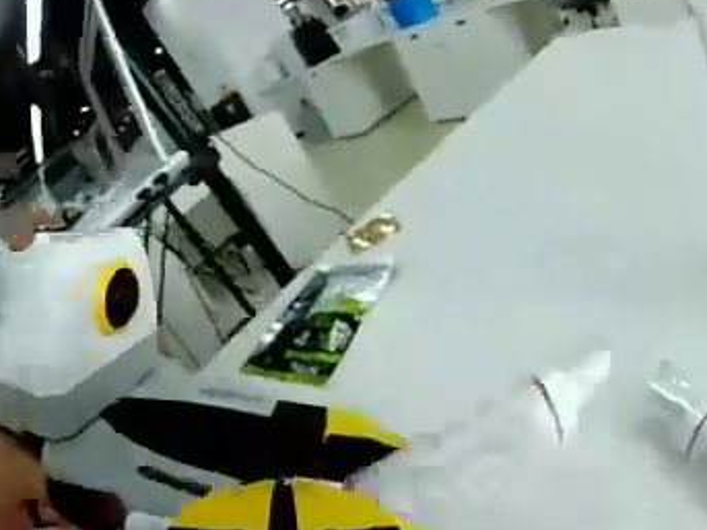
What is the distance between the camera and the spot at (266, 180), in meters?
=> about 2.001 m
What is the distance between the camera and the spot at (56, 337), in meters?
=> about 0.110 m
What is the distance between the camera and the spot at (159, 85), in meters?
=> about 0.582 m
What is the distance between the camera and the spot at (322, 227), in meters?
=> about 2.232 m
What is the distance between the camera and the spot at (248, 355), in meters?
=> about 0.412 m
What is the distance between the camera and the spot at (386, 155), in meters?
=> about 3.034 m
